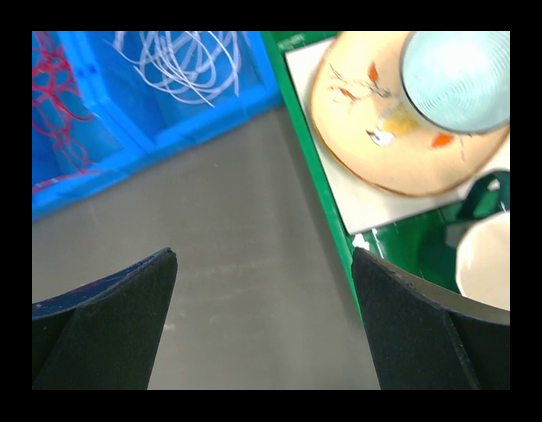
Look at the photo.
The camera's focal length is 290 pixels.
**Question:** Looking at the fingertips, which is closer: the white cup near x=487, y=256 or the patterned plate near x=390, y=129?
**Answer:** The white cup.

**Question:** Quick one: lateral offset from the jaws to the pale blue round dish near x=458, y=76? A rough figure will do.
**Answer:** Right: 171 mm.

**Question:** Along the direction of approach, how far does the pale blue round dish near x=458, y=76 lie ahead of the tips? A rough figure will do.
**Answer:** About 178 mm.

